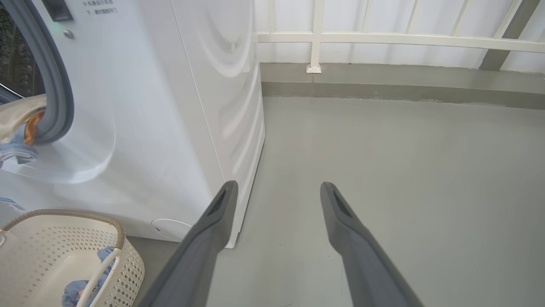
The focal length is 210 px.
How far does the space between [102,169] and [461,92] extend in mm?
1150

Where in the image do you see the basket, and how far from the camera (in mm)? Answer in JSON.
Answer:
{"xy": [55, 247], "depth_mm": 437}

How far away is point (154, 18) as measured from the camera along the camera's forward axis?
0.17m

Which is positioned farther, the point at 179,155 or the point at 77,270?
the point at 77,270

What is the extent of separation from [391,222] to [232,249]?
14.44 inches

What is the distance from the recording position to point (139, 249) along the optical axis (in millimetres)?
460

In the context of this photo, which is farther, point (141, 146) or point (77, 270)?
point (77, 270)

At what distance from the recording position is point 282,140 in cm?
71.4

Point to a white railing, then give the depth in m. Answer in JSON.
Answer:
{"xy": [383, 38], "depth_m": 0.803}

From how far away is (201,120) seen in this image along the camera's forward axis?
25.8cm

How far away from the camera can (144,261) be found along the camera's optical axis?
441 mm

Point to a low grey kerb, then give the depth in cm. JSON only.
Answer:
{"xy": [383, 85], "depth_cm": 83.2}

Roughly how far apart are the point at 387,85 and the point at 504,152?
0.43 meters

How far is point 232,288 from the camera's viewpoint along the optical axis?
0.40 meters

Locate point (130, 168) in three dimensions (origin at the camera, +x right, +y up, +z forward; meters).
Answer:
(-0.199, -0.020, 0.283)

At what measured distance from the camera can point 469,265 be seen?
39.5 centimetres

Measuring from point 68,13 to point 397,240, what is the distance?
2.011 feet

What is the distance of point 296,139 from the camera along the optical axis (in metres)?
0.71

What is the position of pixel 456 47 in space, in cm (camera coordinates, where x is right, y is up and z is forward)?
(80.8, 47.1, 88.0)

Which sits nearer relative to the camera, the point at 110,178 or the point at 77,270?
the point at 110,178
